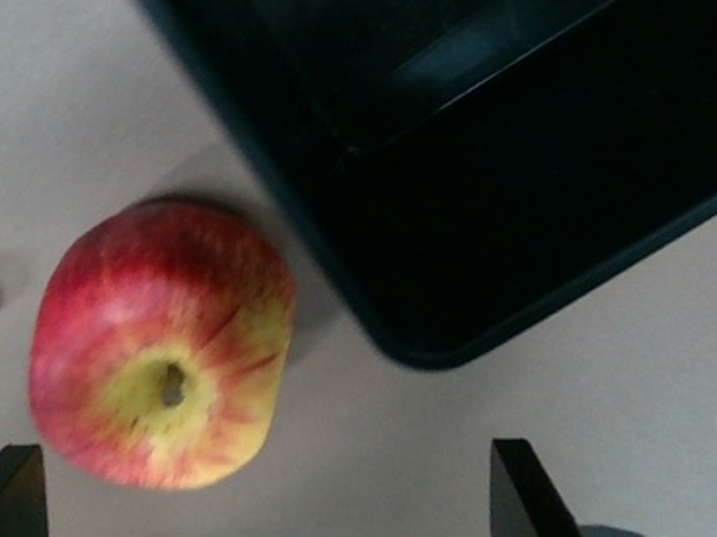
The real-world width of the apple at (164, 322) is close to 5.9 centimetres.
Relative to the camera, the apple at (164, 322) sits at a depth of 17.3 centimetres.
